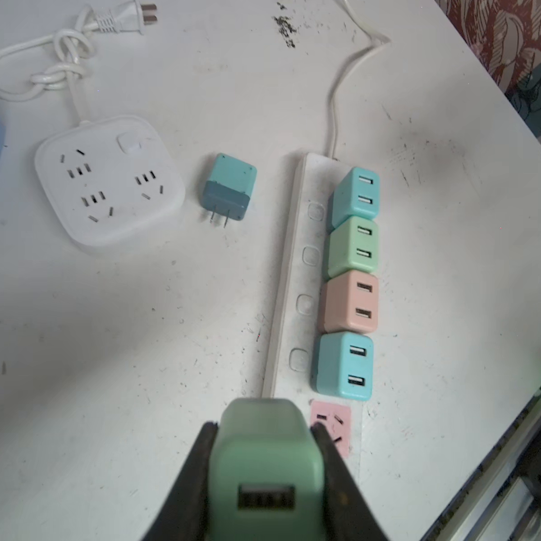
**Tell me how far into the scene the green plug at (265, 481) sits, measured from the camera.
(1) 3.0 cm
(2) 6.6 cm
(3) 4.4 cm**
2

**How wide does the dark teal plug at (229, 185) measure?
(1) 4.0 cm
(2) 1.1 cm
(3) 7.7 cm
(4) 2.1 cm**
1

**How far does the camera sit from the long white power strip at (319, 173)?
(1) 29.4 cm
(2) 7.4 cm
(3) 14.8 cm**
1

